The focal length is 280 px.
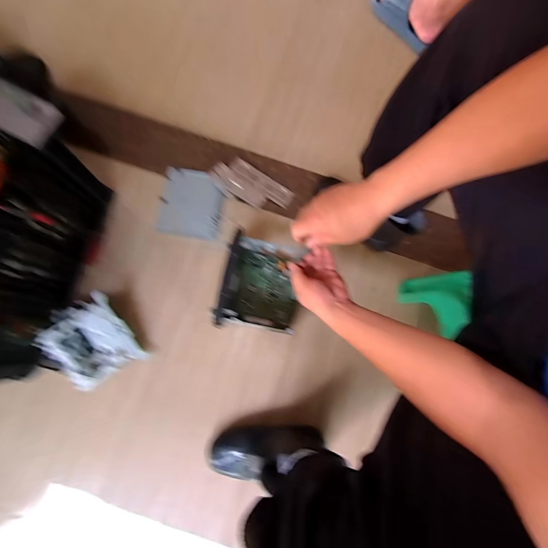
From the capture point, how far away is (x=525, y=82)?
25.5 centimetres

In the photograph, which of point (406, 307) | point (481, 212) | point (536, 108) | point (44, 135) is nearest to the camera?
point (536, 108)

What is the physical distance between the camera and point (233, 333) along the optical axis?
698 mm

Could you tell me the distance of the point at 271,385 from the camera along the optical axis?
670 millimetres

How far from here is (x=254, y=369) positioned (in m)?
0.681

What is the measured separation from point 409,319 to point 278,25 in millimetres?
1038

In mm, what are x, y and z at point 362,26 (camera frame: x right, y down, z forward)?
(307, -863, 989)

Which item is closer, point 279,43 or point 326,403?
point 326,403

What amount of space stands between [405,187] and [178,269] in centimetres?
56.9

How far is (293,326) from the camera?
0.684 meters

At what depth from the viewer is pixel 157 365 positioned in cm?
66.3

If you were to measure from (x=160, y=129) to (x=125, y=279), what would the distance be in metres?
0.432

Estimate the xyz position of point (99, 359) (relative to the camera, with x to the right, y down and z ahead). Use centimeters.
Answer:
(-38.4, 18.8, 62.4)

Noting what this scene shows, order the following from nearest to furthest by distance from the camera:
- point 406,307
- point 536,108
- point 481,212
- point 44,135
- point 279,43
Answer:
point 536,108 < point 481,212 < point 44,135 < point 406,307 < point 279,43

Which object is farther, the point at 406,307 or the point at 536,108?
the point at 406,307

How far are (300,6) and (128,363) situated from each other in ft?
4.061

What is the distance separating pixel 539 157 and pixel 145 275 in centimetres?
73.4

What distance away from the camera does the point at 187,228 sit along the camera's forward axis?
0.723m

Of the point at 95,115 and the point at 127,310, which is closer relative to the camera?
the point at 127,310

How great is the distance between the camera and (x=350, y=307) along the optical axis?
45.1cm

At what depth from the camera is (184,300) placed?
0.708 meters

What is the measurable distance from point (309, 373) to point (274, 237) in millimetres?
346

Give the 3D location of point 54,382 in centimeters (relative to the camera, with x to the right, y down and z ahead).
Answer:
(-49.6, 24.6, 64.1)
